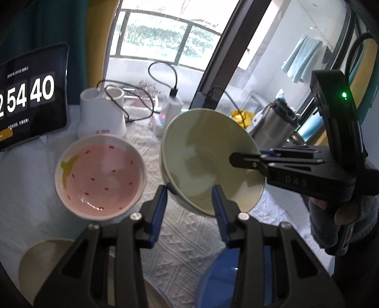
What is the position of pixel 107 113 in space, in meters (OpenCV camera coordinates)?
(-0.150, -0.073, 0.233)

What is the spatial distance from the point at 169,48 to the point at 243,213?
1.929 metres

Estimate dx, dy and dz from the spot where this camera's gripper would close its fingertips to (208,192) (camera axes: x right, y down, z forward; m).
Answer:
(0.025, 0.015, 0.046)

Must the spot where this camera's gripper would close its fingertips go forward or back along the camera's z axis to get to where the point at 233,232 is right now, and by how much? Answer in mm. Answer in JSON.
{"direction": "back", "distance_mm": 60}

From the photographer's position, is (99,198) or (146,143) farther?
(146,143)

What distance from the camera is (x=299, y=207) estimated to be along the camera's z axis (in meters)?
0.295

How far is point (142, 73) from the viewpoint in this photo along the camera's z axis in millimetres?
1496

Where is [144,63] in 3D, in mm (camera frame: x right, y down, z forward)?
(-520, -1044, 1413)

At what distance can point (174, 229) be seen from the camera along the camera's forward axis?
186 millimetres

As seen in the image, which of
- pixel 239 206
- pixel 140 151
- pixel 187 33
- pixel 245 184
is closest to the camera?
pixel 239 206

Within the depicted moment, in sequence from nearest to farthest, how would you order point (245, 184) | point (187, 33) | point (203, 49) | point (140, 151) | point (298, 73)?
point (245, 184)
point (140, 151)
point (298, 73)
point (187, 33)
point (203, 49)

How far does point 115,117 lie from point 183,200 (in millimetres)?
225

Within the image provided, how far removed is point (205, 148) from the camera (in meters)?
0.194

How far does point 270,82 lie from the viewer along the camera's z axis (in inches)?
72.98

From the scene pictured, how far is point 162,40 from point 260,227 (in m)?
1.917

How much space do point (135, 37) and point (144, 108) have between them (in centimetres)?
158.3

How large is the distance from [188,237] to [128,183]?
0.118 m

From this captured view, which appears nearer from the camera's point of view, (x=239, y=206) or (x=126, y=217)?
(x=126, y=217)

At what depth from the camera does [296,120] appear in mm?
247

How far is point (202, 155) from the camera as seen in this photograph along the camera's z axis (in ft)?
0.634

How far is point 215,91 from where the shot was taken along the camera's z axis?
1.489ft

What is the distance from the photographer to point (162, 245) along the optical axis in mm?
164

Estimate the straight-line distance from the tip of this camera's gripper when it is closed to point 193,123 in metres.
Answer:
0.080

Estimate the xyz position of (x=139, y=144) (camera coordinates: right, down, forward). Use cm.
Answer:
(-9.4, -1.6, 26.7)

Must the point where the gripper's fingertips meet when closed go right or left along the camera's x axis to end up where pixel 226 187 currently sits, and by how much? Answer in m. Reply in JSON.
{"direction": "right", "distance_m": 0.048}

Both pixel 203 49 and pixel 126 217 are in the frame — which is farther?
pixel 203 49

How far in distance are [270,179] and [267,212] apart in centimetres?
21.2
